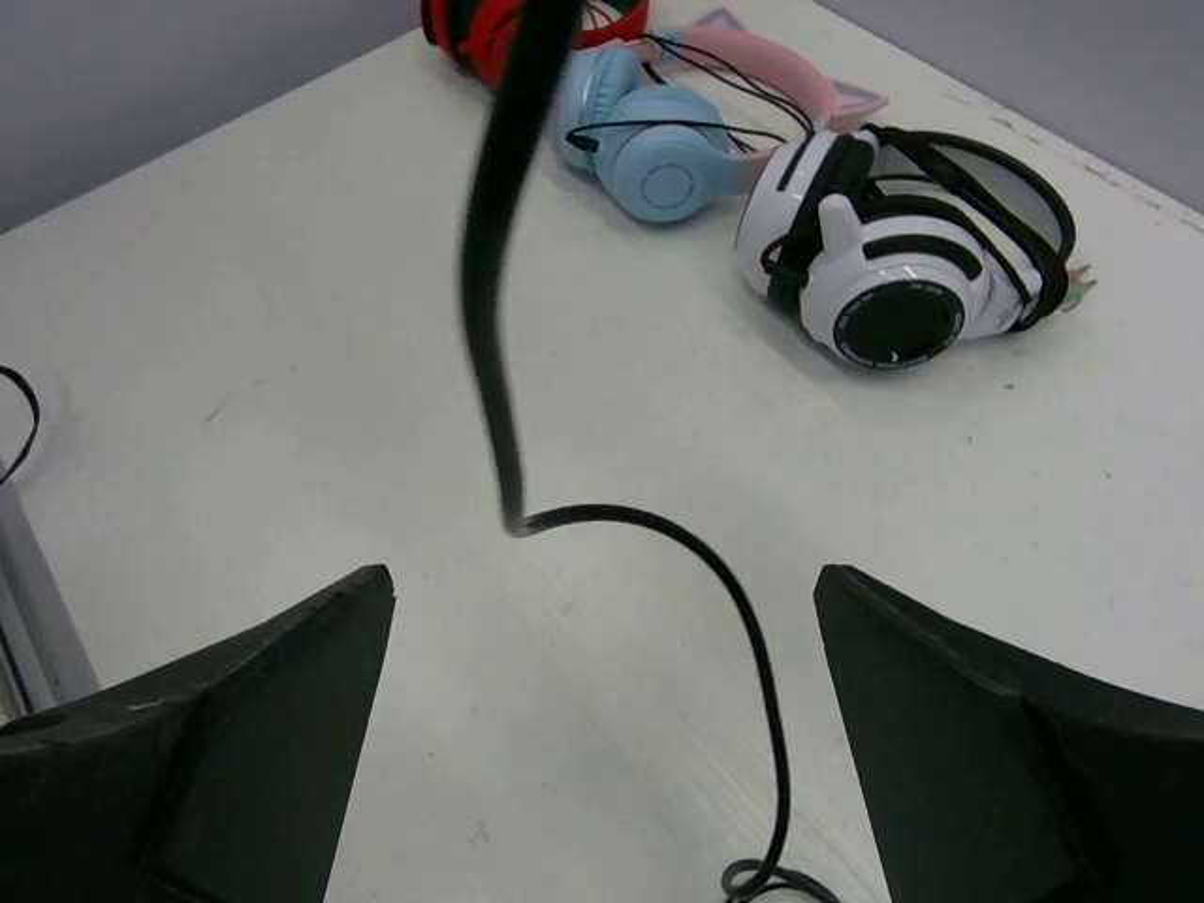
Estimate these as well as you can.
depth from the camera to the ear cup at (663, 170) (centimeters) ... 45.5
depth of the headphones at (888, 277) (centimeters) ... 36.7
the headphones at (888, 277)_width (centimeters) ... 18.3
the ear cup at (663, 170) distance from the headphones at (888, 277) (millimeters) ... 163
